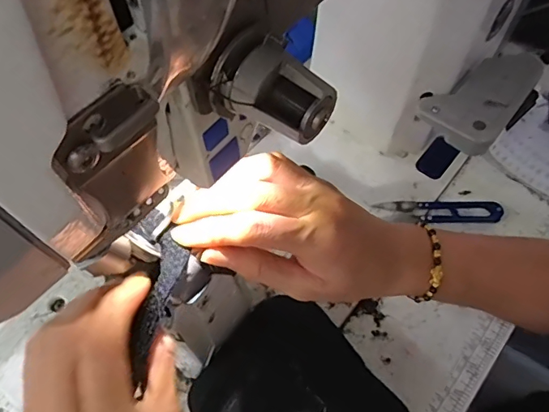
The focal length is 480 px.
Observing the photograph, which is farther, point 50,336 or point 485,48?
point 485,48

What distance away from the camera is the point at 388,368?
15.24 inches

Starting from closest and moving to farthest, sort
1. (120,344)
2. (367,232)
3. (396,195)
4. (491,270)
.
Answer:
(120,344) → (367,232) → (491,270) → (396,195)

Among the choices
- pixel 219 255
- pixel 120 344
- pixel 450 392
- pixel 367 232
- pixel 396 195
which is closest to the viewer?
pixel 120 344

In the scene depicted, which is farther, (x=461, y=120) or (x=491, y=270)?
(x=461, y=120)

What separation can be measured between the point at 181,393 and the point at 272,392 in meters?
0.087

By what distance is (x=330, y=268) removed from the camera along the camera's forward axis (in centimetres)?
25.6

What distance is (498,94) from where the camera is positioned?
15.42 inches

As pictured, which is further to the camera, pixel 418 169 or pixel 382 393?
pixel 418 169

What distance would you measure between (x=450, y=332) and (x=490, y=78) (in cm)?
21.9

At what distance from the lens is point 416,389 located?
1.231ft

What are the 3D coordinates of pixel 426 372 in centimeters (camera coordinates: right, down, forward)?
(12.4, 13.5, 38.1)

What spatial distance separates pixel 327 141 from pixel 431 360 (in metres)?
0.229

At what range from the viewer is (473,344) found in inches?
15.28

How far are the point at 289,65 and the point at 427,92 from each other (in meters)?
0.312

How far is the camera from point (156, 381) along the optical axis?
238mm

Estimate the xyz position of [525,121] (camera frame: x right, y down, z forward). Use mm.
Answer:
(258, -87, 480)

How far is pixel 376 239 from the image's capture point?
0.905ft

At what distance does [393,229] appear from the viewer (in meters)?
0.296

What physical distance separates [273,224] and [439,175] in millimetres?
285

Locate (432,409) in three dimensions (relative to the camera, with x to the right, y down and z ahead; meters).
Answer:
(0.123, 0.158, 0.365)

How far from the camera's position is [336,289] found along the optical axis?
0.874 feet

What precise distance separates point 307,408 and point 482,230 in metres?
0.230
